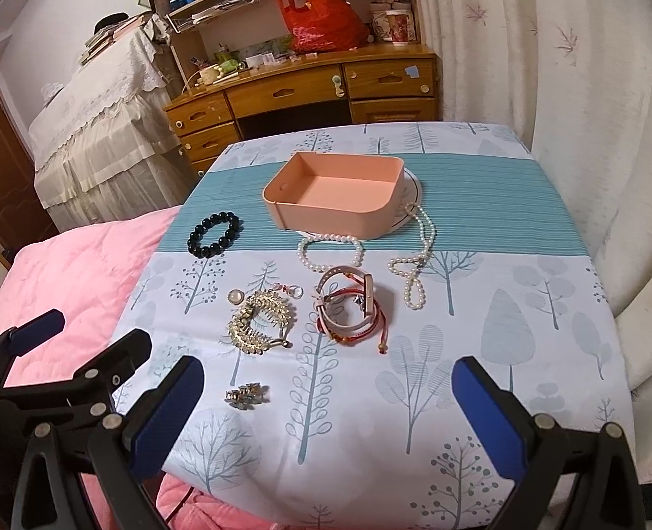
For the surface at (549, 189) and the surface at (518, 317), whose distance to the camera is larger? Answer: The surface at (549, 189).
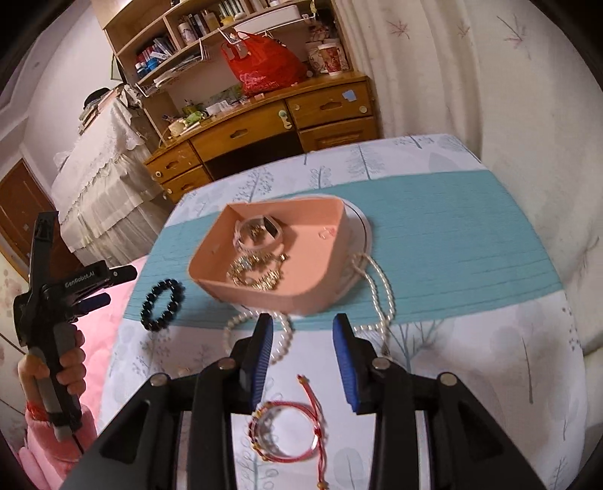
For the surface at (379, 232) and the surface at (461, 389), whose distance to the camera is larger? Answer: The surface at (379, 232).
